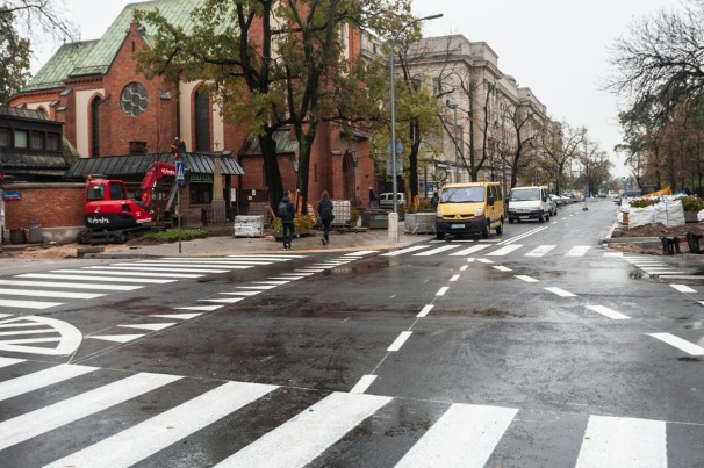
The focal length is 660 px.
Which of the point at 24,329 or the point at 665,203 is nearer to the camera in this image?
the point at 24,329

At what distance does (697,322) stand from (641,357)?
92.9 inches

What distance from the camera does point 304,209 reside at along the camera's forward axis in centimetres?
3041

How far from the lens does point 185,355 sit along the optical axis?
778cm

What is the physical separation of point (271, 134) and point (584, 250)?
16.0 metres

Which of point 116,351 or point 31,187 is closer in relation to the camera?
point 116,351

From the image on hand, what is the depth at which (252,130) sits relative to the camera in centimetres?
2987

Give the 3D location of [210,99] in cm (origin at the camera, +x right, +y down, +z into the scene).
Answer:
(-937, -900, 4455)

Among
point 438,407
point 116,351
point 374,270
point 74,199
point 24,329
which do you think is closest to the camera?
point 438,407

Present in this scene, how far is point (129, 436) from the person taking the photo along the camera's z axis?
5.09 metres

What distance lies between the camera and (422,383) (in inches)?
246

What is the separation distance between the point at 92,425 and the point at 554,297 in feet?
26.4

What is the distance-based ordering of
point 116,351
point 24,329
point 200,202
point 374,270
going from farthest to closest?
point 200,202
point 374,270
point 24,329
point 116,351

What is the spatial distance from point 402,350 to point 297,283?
21.9 feet

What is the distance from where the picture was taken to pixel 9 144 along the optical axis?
3888 cm

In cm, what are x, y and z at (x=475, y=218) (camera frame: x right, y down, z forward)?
(503, -62, 2670)

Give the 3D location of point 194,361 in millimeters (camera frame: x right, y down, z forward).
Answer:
(-1730, 1406, 7489)

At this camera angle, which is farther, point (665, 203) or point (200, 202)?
point (200, 202)

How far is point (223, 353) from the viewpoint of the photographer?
781 cm

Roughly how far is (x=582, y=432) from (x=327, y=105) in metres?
28.1

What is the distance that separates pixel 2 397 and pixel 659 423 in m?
5.68

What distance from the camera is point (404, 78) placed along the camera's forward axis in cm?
4383

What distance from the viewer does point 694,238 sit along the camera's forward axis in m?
18.2
